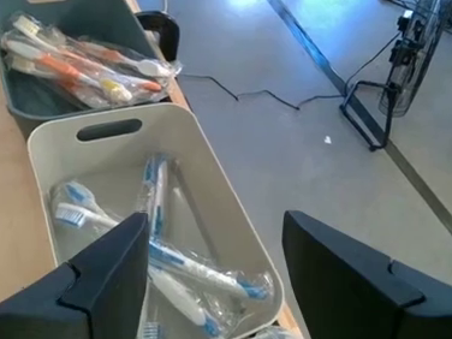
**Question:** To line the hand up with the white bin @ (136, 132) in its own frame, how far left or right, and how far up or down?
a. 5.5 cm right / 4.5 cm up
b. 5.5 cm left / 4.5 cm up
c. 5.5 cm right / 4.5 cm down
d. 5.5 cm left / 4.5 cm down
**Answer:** d

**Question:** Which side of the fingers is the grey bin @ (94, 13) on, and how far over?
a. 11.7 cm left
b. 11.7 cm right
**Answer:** a

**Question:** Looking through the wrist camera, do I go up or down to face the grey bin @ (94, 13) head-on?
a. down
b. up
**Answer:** b

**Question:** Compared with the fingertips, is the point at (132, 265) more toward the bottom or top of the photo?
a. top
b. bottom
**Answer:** b

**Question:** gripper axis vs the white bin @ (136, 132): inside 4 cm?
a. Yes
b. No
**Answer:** b

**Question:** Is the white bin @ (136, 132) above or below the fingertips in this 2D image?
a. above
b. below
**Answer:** a

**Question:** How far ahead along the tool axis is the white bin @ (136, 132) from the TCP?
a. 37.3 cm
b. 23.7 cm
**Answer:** b

